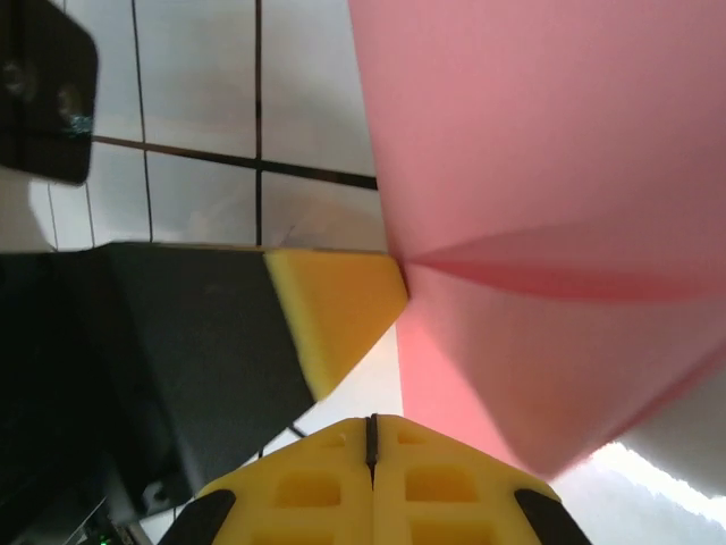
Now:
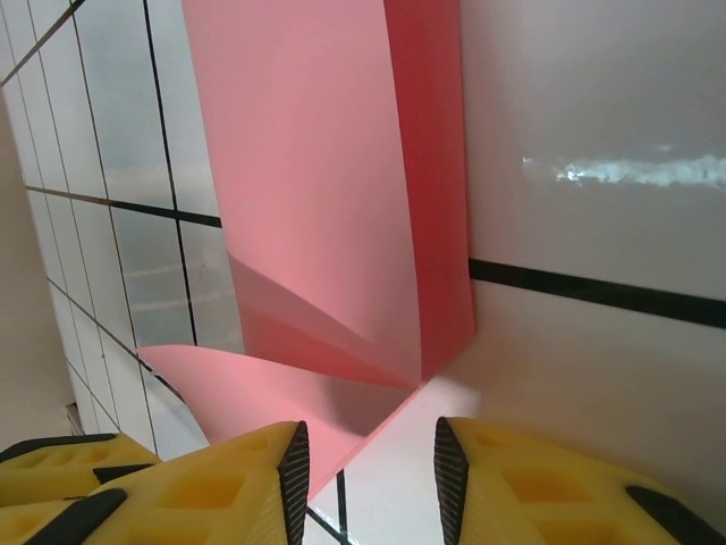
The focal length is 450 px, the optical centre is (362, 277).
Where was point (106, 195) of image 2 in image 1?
[141, 138]
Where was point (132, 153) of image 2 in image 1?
[196, 89]
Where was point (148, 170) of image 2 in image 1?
[220, 110]
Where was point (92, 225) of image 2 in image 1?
[112, 172]
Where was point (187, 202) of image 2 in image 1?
[282, 150]
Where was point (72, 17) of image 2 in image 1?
out of view
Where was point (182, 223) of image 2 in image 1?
[266, 174]
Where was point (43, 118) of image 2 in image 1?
hidden
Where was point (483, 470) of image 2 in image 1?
on the gripper
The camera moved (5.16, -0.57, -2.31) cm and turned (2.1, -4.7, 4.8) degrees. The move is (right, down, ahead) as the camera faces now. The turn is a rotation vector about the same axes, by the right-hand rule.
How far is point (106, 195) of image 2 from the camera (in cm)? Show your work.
Same point in image 1: (141, 138)
Lens distortion: small
With the camera's turn undone = (141, 138) rotated by (-2.1, 4.7, -4.8) degrees = (177, 177)
Shift in x = 177 − 106 = 71 px
Pixels from centre = 177 − 362 = -185 px
Depth = (focal length × move right − pixels from centre × move ahead) / shift = (450 × 5.16 − (-185) × (-2.31)) / 71 = (2322 − 427.35) / 71 = 1894.65 / 71 = 26.7 cm
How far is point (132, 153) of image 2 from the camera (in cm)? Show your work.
Same point in image 1: (196, 89)
Lens distortion: small
With the camera's turn undone = (196, 89) rotated by (-2.1, 4.7, -4.8) degrees = (225, 125)
Shift in x = 225 − 132 = 93 px
Pixels from centre = 225 − 362 = -137 px
Depth = (focal length × move right − pixels from centre × move ahead) / shift = (450 × 5.16 − (-137) × (-2.31)) / 93 = (2322 − 316.47) / 93 = 2005.53 / 93 = 21.6 cm
